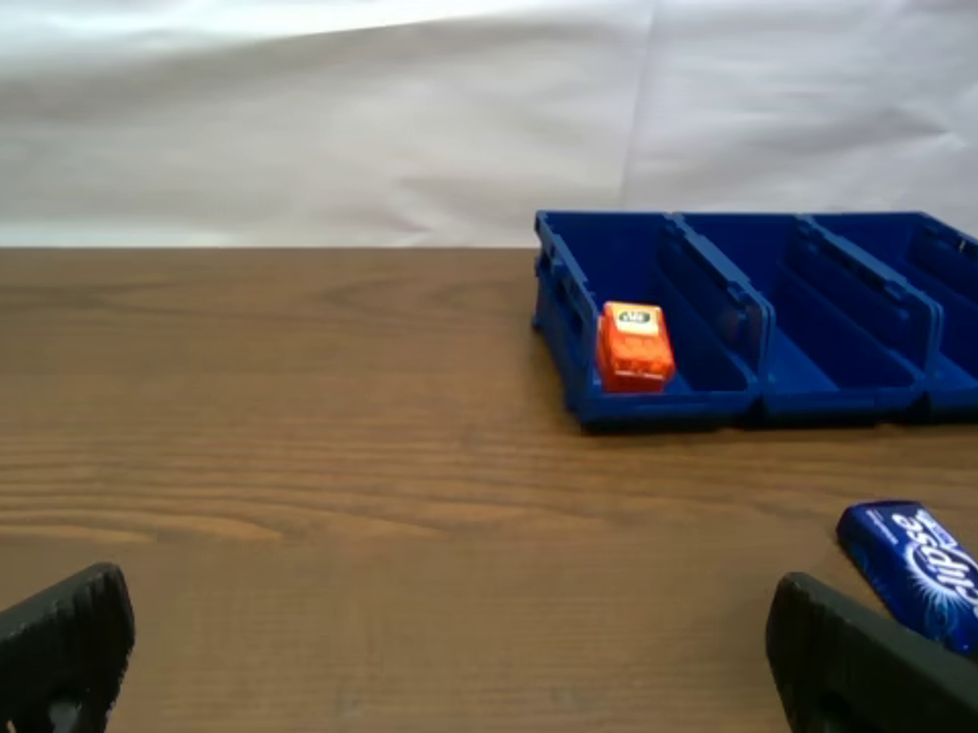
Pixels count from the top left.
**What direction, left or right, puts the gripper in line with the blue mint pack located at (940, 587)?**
Right

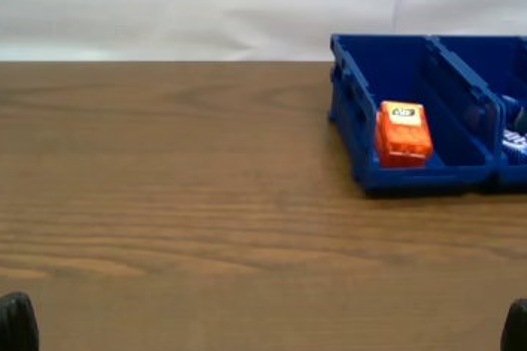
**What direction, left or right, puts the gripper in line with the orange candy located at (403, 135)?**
Right

